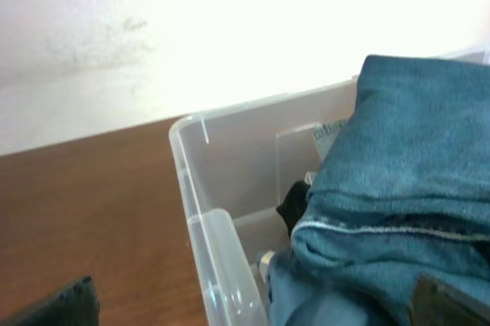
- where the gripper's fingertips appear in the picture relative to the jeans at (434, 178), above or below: Below
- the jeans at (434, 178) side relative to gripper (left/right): Right
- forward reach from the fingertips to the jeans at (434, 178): 0.092 m
